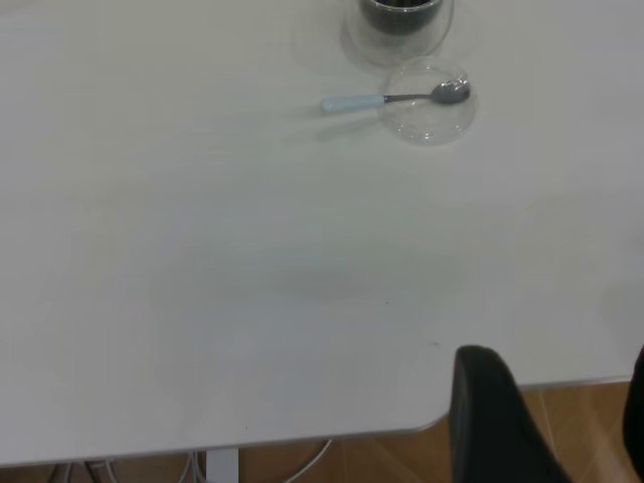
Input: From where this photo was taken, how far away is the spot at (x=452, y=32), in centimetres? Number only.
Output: 61.0
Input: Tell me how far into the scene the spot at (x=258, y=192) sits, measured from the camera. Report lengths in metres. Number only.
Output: 0.536
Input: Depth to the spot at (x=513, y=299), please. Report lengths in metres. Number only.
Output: 0.493
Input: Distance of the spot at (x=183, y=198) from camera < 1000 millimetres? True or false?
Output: True
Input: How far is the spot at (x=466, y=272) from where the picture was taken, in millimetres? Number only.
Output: 503
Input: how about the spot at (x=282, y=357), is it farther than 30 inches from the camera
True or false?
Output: False
